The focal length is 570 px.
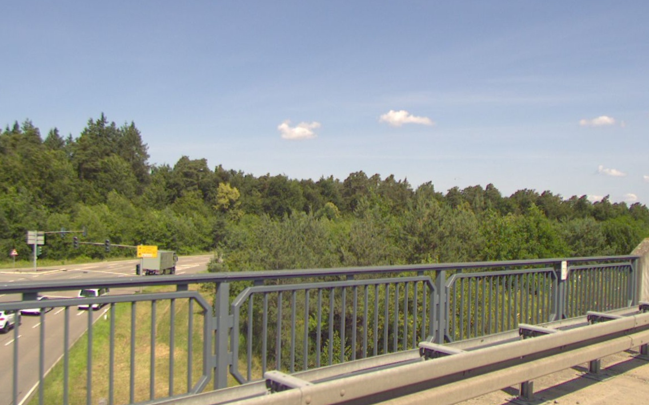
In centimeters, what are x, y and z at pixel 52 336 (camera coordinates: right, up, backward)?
(-1950, -927, -3963)

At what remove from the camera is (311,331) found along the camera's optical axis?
40770 millimetres

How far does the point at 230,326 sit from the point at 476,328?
3741 cm

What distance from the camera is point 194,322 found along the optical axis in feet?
164

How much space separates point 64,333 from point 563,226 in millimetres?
53668

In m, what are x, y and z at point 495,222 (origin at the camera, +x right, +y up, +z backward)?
(13.61, -1.54, -45.72)

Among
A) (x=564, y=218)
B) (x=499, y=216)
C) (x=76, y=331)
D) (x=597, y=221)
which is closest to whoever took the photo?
(x=76, y=331)

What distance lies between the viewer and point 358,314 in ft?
44.3

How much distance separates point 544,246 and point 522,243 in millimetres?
12019

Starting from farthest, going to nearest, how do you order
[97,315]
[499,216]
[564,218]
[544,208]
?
[564,218], [544,208], [97,315], [499,216]

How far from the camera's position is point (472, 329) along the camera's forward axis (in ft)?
40.8

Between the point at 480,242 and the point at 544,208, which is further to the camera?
the point at 544,208

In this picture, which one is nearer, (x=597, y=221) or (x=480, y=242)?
(x=480, y=242)

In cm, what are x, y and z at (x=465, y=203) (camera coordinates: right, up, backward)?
(1126, -10, -4579)

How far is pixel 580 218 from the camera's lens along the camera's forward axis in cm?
6723

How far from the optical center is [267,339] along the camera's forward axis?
42061 millimetres

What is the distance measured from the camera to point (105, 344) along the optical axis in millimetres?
38257

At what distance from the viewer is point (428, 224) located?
36493 mm

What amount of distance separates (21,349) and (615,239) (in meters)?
67.9

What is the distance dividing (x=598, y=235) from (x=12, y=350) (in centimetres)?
5568

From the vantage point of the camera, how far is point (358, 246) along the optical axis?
118 feet

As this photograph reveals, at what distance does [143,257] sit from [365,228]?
47.2 metres

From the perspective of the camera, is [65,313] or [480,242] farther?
[65,313]
